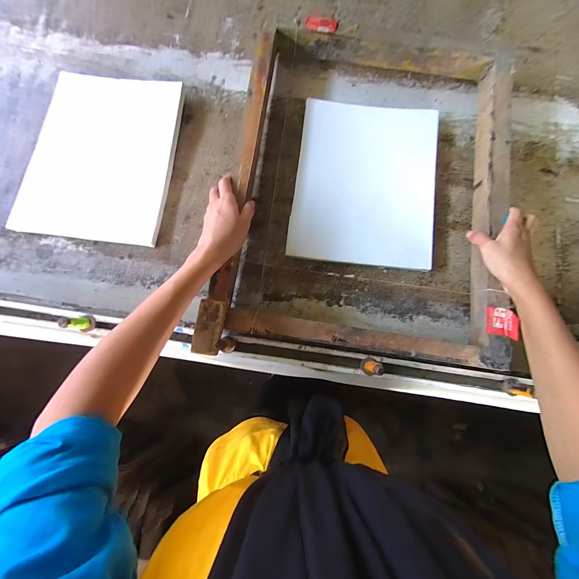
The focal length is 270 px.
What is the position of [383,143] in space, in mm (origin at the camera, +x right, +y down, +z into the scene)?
(155, -241, 447)

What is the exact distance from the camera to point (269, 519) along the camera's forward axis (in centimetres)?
20.1

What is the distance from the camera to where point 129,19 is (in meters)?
0.482

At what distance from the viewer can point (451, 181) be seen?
44.9cm

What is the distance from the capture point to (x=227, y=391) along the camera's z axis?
3.877 feet

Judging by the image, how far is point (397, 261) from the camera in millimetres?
413

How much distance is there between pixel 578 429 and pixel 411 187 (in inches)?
13.85

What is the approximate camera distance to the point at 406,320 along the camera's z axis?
1.338 ft

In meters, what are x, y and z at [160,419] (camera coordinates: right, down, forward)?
(-0.608, 0.614, 1.279)

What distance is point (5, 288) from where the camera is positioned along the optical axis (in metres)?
0.404

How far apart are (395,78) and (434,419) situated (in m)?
1.177

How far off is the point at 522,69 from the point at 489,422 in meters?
1.130

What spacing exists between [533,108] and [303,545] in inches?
27.34

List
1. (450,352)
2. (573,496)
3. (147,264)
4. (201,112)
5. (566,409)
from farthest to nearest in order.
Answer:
(201,112)
(147,264)
(450,352)
(566,409)
(573,496)

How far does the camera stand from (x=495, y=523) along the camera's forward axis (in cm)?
85.9

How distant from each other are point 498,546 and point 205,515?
87.6 centimetres

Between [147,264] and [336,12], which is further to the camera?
[336,12]

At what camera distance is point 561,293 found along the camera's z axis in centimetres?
41.9

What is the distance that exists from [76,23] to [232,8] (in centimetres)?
27.8

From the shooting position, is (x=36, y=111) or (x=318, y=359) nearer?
(x=318, y=359)

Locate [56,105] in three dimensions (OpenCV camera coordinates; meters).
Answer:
(-0.369, -0.290, 0.429)

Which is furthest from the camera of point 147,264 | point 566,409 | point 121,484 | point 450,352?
point 121,484

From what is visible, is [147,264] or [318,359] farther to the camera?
[147,264]
